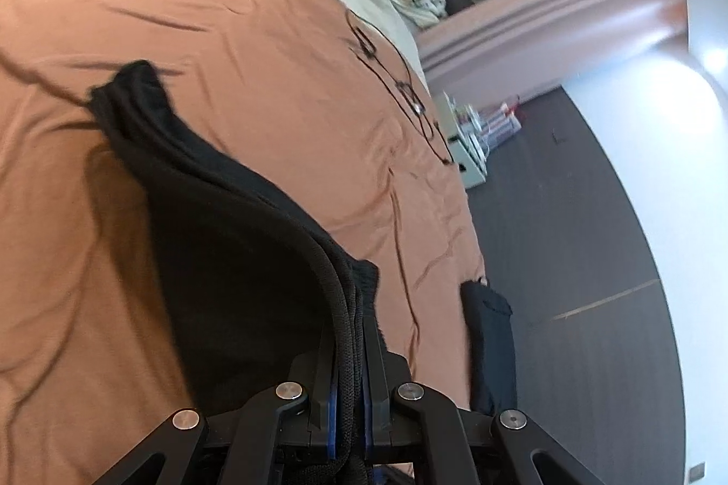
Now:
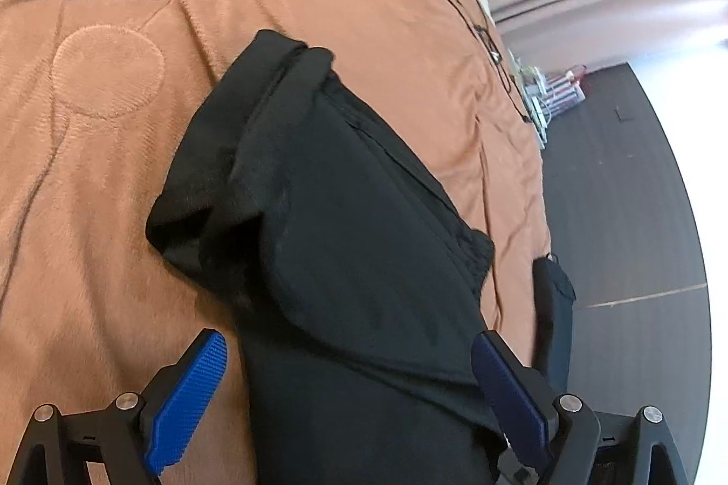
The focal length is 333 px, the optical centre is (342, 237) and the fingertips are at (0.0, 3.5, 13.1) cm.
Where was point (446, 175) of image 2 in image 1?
[351, 225]
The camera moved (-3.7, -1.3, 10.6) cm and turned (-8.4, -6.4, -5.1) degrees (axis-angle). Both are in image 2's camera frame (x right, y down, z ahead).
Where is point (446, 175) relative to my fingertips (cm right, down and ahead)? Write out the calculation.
Same point in image 1: (351, 225)
Lens distortion: small
Corrected for the turn = (351, 225) rotated by (8.4, 6.4, 5.1) degrees = (392, 178)
Parallax in x = 392 - 446 = -54 px
Pixels from centre = 392 - 342 = 50 px
Depth = (focal length * move right - pixels from centre * move ahead) / parallax = (333 * (-3.7) - 50 * 10.6) / (-54) = (-1232.1 - 530) / (-54) = -1762.1 / (-54) = 32.6 cm
Right of the camera ≈ 10.6 cm
Down from the camera ≈ -6.4 cm
From the fingertips = (right, down, depth) - fingertips = (10.6, -6.4, 32.6) - (0.0, 3.5, 13.1) = (10.6, -9.9, 19.5) cm
Is that point where the fingertips would close? no
